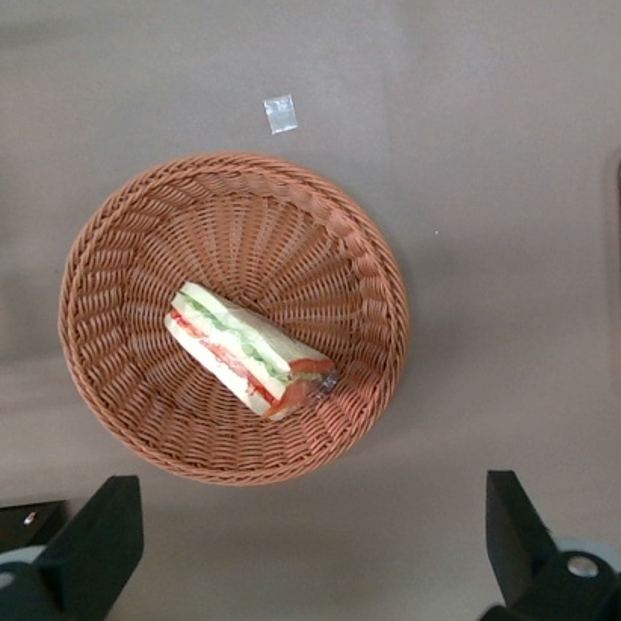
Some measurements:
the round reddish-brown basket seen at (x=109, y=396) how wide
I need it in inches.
About 11.7 in, judging by the image.
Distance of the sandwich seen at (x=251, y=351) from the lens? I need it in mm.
It's about 456 mm away.
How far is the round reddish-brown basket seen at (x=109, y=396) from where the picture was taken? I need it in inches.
I'd estimate 20.4 in.
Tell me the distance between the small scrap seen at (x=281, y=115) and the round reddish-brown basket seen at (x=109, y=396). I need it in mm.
The distance is about 293 mm.
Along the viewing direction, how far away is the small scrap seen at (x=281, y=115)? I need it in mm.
Roughly 523 mm.
